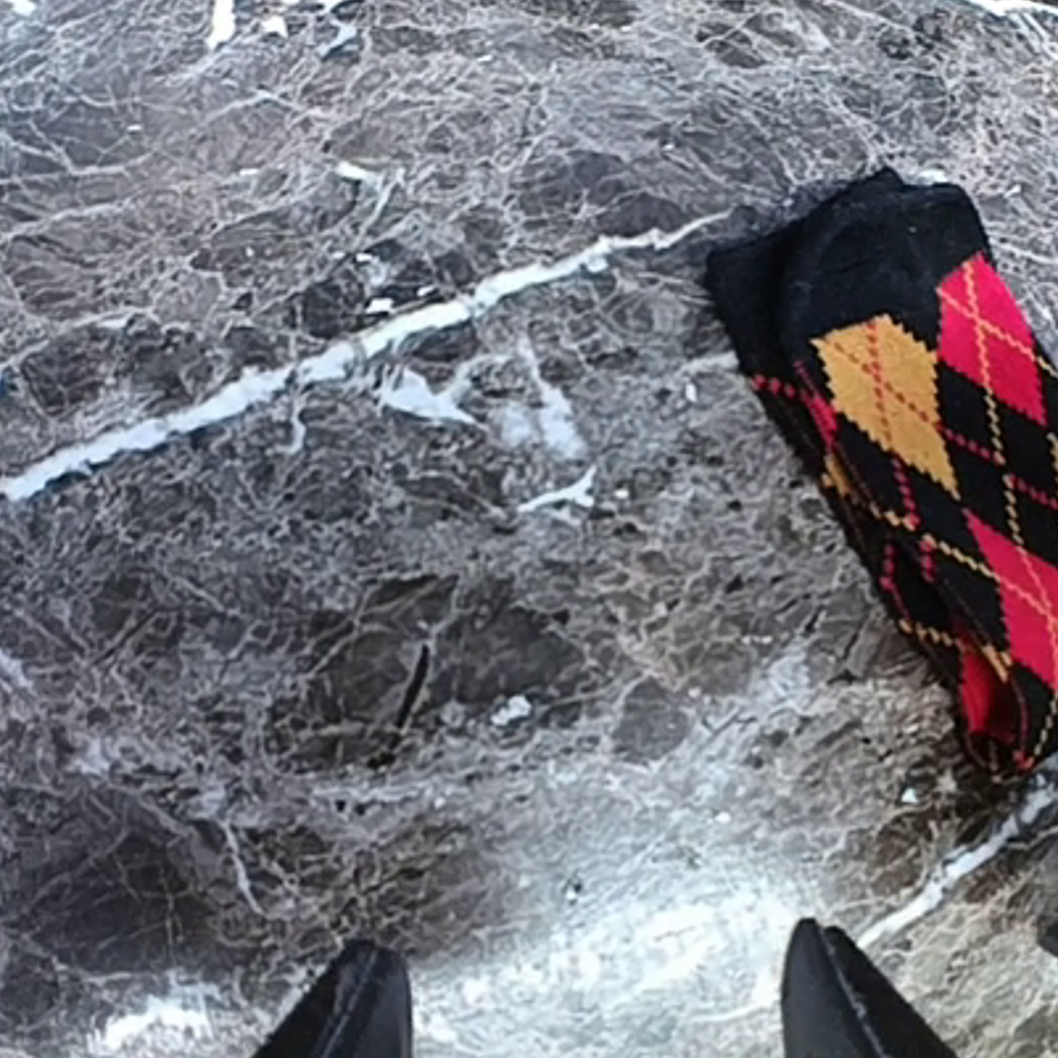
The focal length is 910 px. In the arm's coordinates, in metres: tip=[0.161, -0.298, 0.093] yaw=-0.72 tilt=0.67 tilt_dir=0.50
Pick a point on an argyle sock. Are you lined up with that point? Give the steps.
Argyle sock: at (1011, 547)
Where the gripper would land if lowered straight down: (481, 843)
Error right in the image: about 0.120 m
Error up in the image: about 0.059 m
Image right, in the arm's axes = (cos(yaw), sin(yaw)) = (cos(-0.72), sin(-0.72)) = (0.752, -0.659)
Image up, in the arm's axes = (-sin(yaw), cos(yaw)) = (0.659, 0.752)
Move = error right * image right + error up * image up = 0.120 * (0.752, -0.659) + 0.059 * (0.659, 0.752) = (0.129, -0.035) m
New position = tip + move = (0.161, -0.298) + (0.129, -0.035) = (0.290, -0.333) m
Length of the move = sqrt(0.129^2 + (-0.035)^2) = 0.134 m
Lined up (within 0.02 m)? 0.134 >= 0.02, so no
